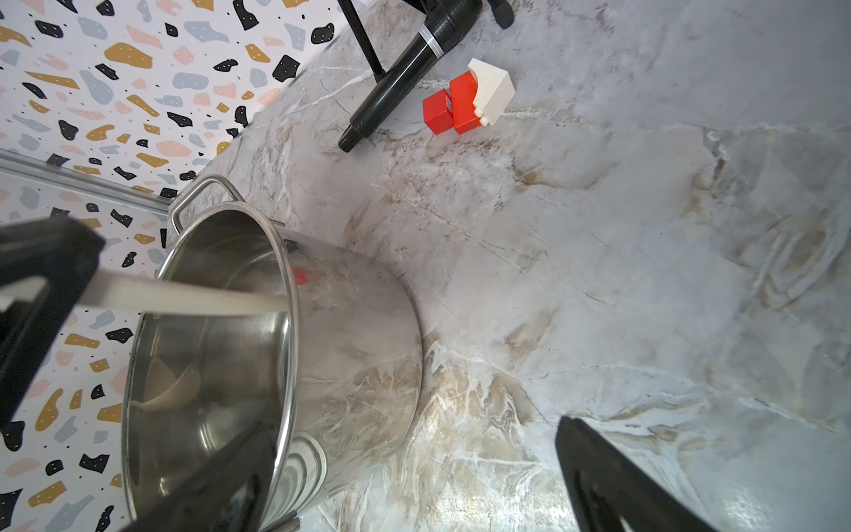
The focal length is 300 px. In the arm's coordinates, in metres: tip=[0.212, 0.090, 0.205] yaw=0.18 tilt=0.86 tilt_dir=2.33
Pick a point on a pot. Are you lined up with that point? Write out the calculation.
Pot: pixel (323, 362)
Where the gripper would land if lowered straight down: (543, 375)
Offset right in the picture ≈ -0.105 m
Offset up in the picture ≈ 0.013 m
Picture right, in the arm's axes = (cos(yaw), sin(yaw)) = (cos(0.18), sin(0.18)) = (0.984, 0.179)
Picture up, in the arm's axes = (-sin(yaw), cos(yaw)) = (-0.179, 0.984)
Move = offset right × picture right + offset up × picture up = -0.105 × (0.984, 0.179) + 0.013 × (-0.179, 0.984) = (-0.106, -0.006) m
New position = tip + move = (0.212, 0.090) + (-0.106, -0.006) = (0.106, 0.084) m
Length of the move = √((-0.106)² + (-0.006)²) = 0.106 m
Lined up (within 0.02 m)? 0.106 ≥ 0.02, so no
